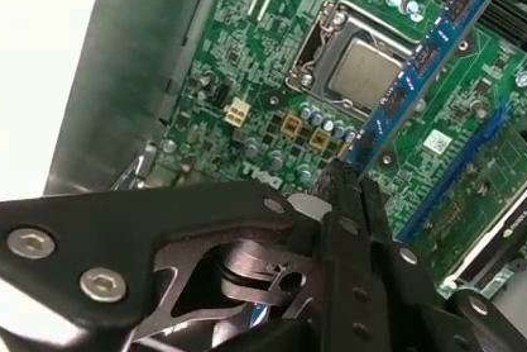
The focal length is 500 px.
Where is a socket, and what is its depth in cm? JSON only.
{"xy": [357, 55], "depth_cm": 26.4}
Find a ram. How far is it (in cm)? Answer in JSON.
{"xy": [426, 55], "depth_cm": 17.4}
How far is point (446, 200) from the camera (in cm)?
28.9
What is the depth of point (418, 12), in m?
0.256
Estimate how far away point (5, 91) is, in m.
0.142
